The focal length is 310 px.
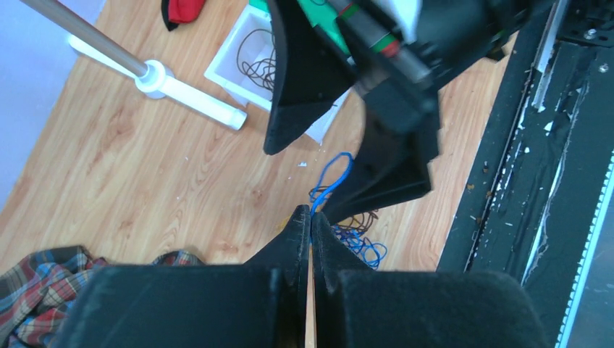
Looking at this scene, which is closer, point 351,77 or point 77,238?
point 351,77

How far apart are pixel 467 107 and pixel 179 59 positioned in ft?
1.55

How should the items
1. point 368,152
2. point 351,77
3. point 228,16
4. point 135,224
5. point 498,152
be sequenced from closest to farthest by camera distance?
point 368,152, point 351,77, point 498,152, point 135,224, point 228,16

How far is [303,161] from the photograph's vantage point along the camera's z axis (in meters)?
0.47

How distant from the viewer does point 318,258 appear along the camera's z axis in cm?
8.9

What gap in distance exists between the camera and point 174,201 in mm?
495

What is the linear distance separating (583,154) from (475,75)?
0.17 m

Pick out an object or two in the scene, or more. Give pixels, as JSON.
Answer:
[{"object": "dark cable", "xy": [257, 61]}, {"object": "blue cable", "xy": [332, 177]}]

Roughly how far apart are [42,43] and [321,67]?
1.895 feet

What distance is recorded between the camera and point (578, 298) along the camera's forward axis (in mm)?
382

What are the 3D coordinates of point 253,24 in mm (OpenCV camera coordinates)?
(-86, -221, 449)

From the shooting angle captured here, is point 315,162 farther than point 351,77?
Yes

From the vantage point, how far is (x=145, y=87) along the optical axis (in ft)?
1.66

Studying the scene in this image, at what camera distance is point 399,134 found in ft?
0.36

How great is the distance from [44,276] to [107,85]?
0.33m

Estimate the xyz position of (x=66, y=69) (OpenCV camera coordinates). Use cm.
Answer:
(-44.8, -19.7, 56.3)

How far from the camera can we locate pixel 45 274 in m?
0.46

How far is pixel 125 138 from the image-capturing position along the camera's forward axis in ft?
1.73
